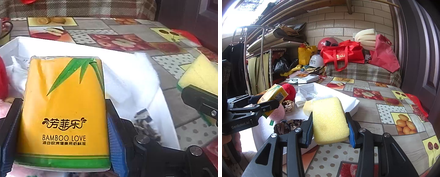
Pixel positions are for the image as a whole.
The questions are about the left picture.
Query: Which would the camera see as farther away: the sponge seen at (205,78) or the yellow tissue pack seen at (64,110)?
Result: the sponge
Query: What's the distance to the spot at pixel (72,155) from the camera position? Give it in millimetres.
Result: 91 millimetres
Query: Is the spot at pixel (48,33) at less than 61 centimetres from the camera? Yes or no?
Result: yes
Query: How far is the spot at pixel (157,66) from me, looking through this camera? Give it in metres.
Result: 0.419 metres
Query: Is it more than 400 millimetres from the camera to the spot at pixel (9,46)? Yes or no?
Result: no
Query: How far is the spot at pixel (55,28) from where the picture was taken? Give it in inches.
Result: 20.2 inches
